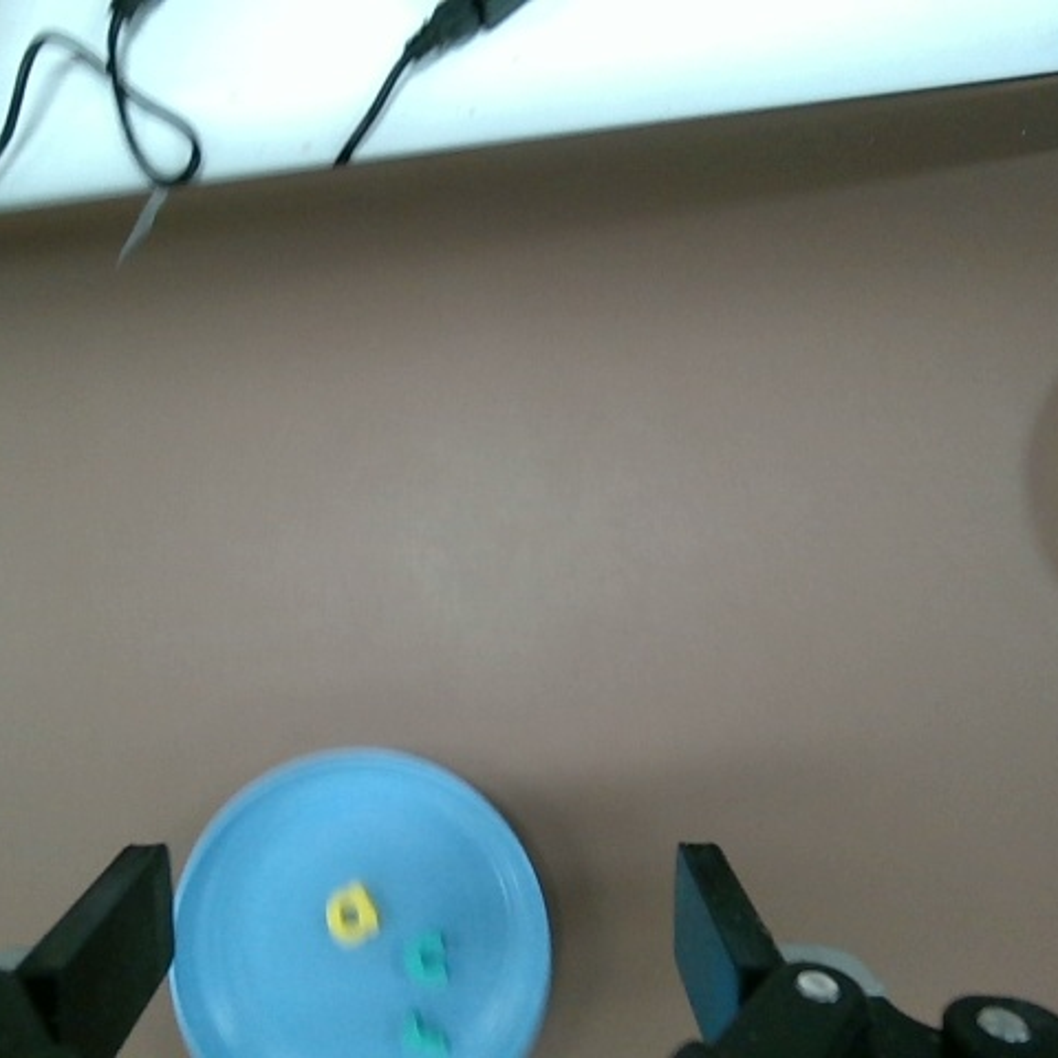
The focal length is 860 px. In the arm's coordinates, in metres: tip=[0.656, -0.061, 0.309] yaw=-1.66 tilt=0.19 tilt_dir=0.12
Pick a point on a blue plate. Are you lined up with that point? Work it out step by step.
Blue plate: at (276, 979)
Going straight down, the gripper lands at: (486, 703)
Gap right in the picture ~ -0.114 m
Gap up in the picture ~ -0.143 m
Picture right, in the arm's axes = (cos(yaw), sin(yaw)) = (cos(-1.66), sin(-1.66)) = (-0.089, -0.996)
Picture up, in the arm's axes = (-sin(yaw), cos(yaw)) = (0.996, -0.089)
Move = gap right * picture right + gap up * picture up = -0.114 * (-0.089, -0.996) + (-0.143) * (0.996, -0.089) = (-0.132, 0.126) m
New position = tip + move = (0.656, -0.061) + (-0.132, 0.126) = (0.524, 0.065) m
Length of the move = sqrt((-0.132)**2 + 0.126**2) = 0.182 m
Lined up (within 0.02 m)? 0.182 >= 0.02, so no
